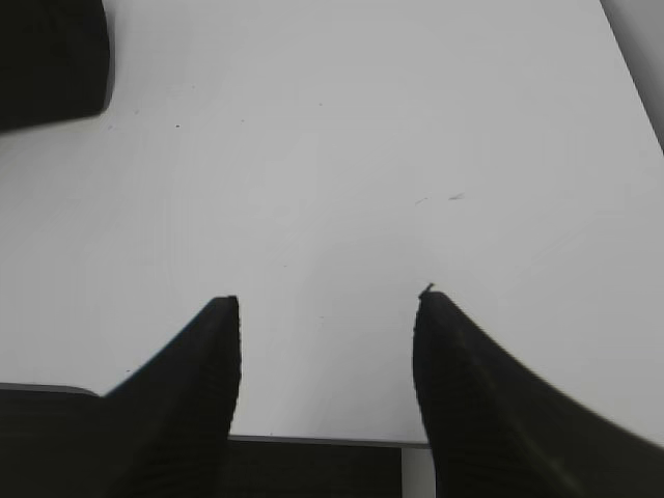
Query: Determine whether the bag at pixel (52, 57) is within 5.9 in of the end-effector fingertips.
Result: No
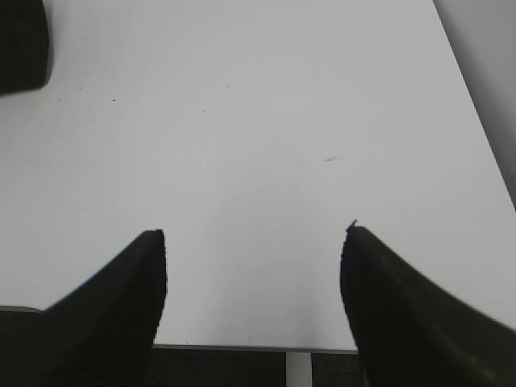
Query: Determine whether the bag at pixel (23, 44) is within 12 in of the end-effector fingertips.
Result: No
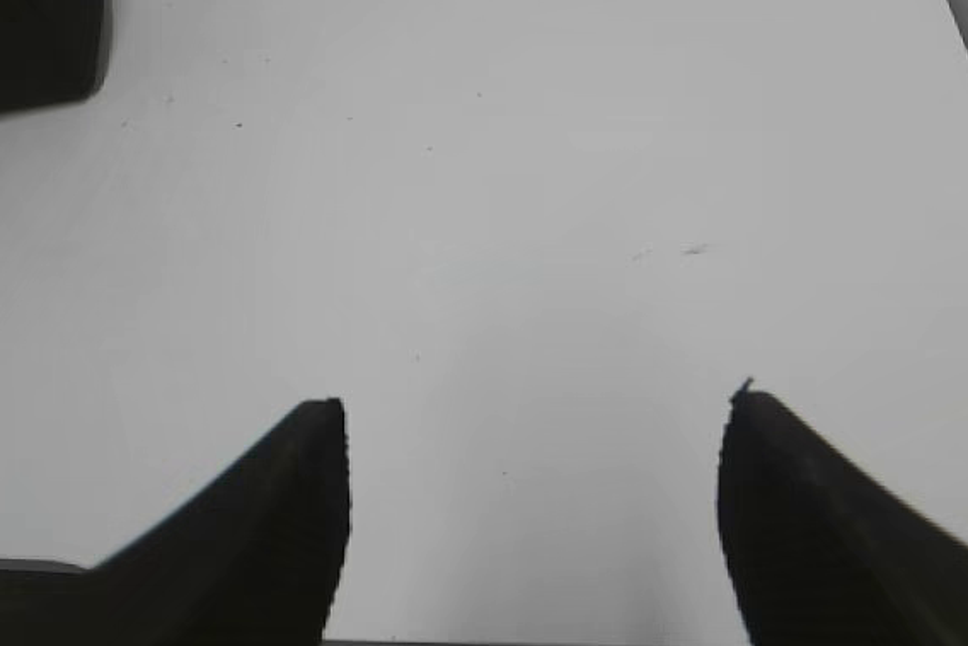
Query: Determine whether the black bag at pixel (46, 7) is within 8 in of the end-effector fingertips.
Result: No
